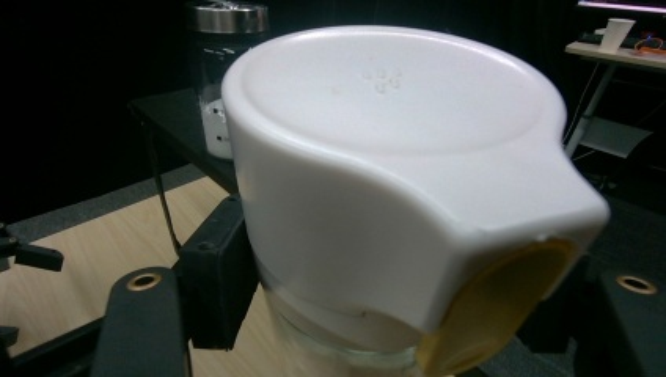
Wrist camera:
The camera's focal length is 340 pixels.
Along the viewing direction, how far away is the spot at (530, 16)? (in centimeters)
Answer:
Approx. 187.3 centimeters
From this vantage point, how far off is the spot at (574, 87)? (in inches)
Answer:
Approx. 69.9 inches
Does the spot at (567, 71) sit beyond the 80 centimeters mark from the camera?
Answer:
Yes
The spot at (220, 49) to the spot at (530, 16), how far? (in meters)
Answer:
Approx. 2.207 meters
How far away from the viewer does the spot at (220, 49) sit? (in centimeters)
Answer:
Approx. 20.8 centimeters
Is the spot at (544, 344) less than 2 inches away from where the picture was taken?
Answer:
No
